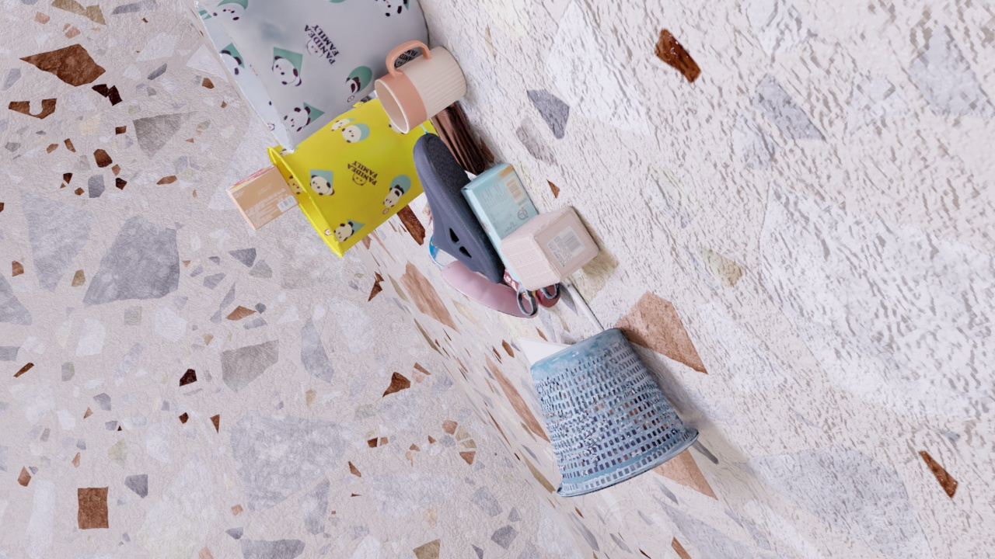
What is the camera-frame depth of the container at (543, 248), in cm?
99.6
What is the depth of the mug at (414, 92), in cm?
100.4
